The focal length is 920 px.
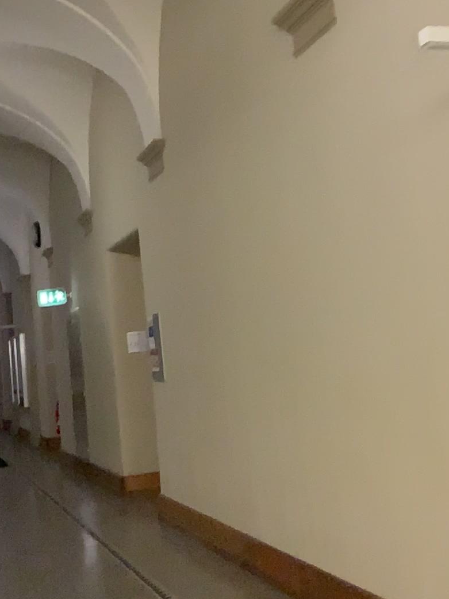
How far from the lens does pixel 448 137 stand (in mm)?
3574

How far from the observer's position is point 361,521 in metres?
4.58

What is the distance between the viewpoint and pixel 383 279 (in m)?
4.17

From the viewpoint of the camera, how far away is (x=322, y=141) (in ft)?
15.3

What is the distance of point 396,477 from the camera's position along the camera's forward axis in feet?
13.8

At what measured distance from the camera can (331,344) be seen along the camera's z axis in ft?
15.5

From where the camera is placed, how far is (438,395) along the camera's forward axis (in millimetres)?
3809
